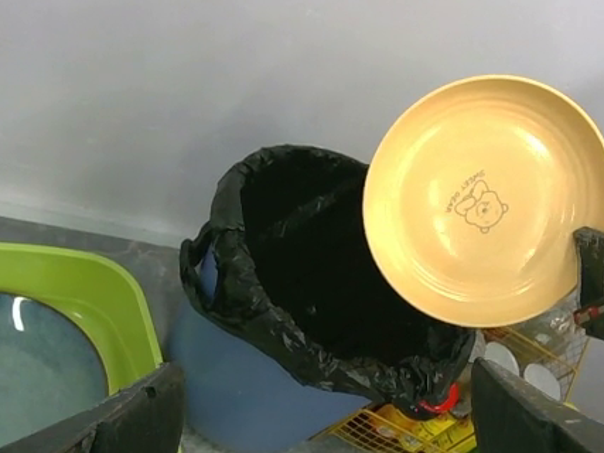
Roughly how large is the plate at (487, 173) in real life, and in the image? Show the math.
Physical span ≈ 19.7 cm
Edges: (418, 309), (555, 91)
Span in the image = √((555 - 418)² + (309 - 91)²) = 257 px
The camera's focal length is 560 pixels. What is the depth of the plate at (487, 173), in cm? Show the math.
Distance from the camera = focal length · physical span / span in the image = 560 · 19.7 / 257 = 42.9 cm
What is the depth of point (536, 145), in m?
0.446
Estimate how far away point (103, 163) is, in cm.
63.2
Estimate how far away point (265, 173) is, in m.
0.503
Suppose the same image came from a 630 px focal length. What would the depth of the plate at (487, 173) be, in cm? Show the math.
Distance from the camera = focal length · physical span / span in the image = 630 · 19.7 / 257 = 48.3 cm
